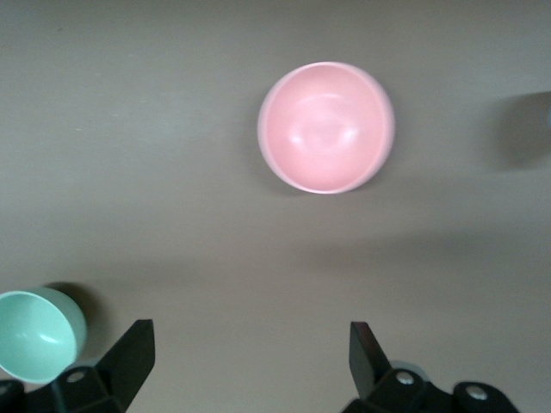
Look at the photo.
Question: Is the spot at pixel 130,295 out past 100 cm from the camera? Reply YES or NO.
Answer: NO.

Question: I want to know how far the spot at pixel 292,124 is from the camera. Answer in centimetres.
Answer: Around 38.8 cm.

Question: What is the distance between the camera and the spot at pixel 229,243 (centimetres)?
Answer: Around 44.5 cm.

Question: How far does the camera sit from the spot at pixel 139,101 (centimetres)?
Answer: Around 42.3 cm.

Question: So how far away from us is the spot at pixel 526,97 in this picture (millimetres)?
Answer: Around 373 mm.

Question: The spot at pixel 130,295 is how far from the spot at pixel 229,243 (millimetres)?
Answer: Around 170 mm.

